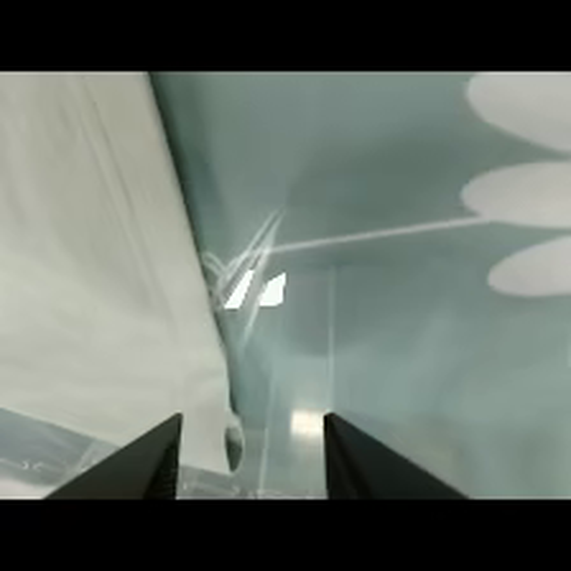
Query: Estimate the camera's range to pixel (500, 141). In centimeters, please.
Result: 13.0 cm
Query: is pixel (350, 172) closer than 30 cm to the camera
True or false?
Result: true
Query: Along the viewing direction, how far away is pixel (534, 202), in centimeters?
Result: 13.7 cm
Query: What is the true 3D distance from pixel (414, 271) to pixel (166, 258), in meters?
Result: 0.078 m
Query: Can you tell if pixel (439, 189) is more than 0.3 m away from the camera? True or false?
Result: false
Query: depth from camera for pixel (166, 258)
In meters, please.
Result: 0.190 m
